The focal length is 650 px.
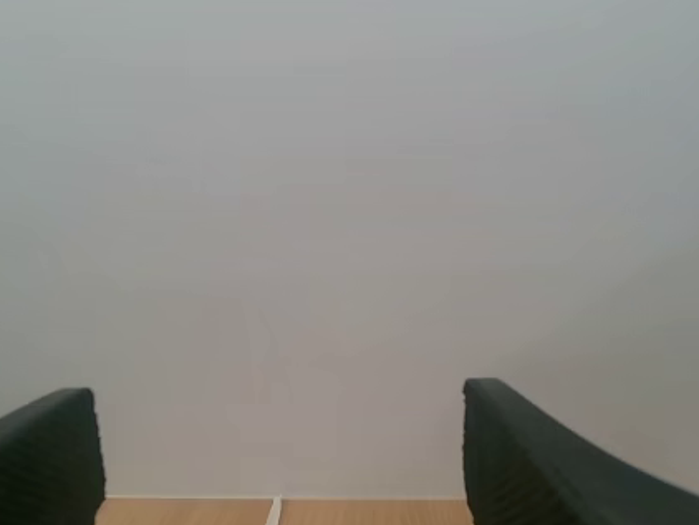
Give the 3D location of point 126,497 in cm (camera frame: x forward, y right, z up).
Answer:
(59.8, -20.8, -21.9)

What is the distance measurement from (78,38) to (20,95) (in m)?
0.065

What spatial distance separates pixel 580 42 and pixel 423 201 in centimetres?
15.5

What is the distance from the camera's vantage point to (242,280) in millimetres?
519

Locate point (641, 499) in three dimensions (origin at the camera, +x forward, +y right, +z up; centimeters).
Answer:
(7.0, 3.2, -2.6)

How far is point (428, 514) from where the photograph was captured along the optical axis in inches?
21.28

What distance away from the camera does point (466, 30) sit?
448 millimetres

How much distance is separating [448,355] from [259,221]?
0.185 meters

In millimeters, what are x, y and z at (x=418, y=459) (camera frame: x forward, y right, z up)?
(550, 59, -169)

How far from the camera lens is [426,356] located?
1.712ft

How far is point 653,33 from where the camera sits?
17.23 inches

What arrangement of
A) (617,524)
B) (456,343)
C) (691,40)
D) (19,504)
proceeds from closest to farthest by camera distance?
(617,524), (19,504), (691,40), (456,343)

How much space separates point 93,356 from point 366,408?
0.784ft

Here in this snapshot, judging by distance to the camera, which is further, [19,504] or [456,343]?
[456,343]

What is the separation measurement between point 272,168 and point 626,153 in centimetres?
25.9

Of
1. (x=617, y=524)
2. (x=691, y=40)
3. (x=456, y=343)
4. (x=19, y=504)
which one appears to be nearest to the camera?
(x=617, y=524)

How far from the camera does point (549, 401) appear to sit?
20.54 inches

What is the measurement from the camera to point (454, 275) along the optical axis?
0.500 metres

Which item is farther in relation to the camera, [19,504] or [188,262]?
[188,262]

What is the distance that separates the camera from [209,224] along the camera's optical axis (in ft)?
1.663

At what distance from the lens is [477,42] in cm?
45.0

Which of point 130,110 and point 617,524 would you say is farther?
point 130,110

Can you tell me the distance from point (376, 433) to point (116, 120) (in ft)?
1.072
